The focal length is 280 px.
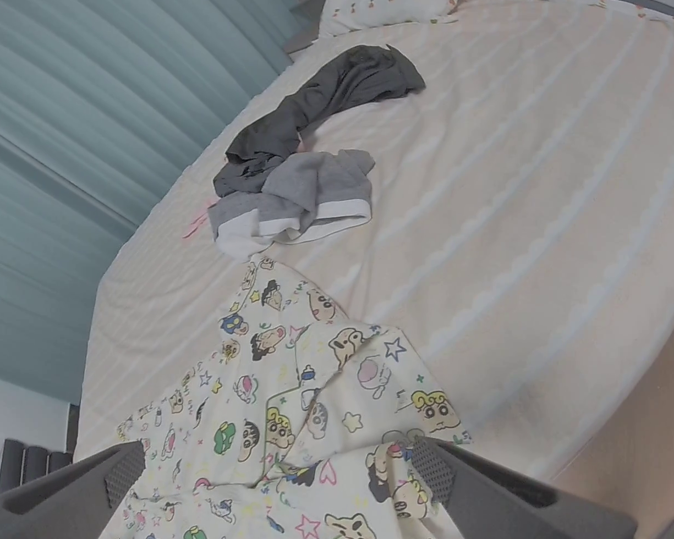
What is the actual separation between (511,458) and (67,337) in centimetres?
232.2

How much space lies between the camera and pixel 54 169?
951 millimetres

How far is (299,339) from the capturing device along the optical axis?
332 mm

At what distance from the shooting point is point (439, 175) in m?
0.40

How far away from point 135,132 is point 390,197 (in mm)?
1413

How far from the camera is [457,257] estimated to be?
325 millimetres

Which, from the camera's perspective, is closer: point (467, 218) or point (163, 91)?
point (467, 218)

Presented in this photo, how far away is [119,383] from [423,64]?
42.19 inches

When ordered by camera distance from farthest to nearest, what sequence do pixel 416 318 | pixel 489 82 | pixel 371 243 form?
pixel 489 82, pixel 371 243, pixel 416 318

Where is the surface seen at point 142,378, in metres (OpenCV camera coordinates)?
(-0.432, 0.243, 0.512)

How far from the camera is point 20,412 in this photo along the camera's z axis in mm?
1068

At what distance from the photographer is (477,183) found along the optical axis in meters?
0.36

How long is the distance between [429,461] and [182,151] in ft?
5.42

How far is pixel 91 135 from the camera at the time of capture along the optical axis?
39.64 inches

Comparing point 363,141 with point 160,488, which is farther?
point 363,141

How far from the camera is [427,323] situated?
0.30 m

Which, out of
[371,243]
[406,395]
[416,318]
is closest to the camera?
[406,395]

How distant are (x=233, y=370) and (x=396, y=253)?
0.29 meters

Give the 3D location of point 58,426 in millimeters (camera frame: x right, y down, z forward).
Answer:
(-2115, 1195, 1306)

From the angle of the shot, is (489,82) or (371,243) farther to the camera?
(489,82)

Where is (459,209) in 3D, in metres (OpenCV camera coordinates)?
(0.155, -0.076, 0.357)

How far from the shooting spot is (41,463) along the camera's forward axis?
95.4 centimetres

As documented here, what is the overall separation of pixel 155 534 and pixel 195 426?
194mm
